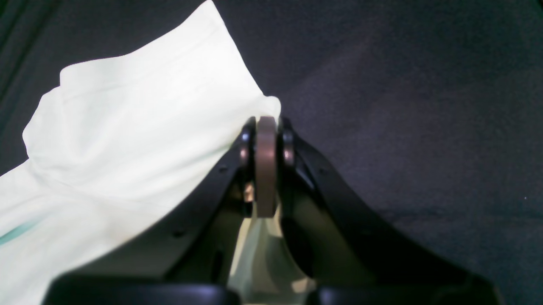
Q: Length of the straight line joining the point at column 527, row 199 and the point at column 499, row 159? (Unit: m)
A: 0.029 metres
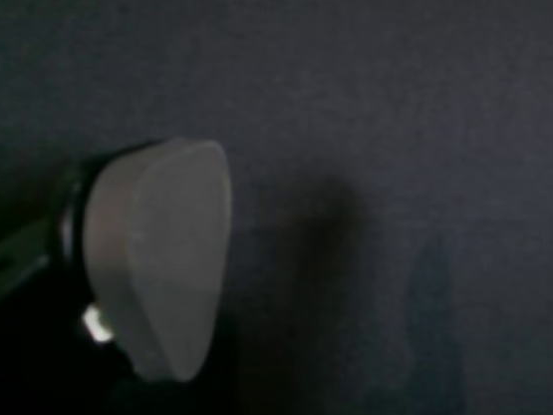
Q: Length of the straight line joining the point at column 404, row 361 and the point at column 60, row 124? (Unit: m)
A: 0.130 metres
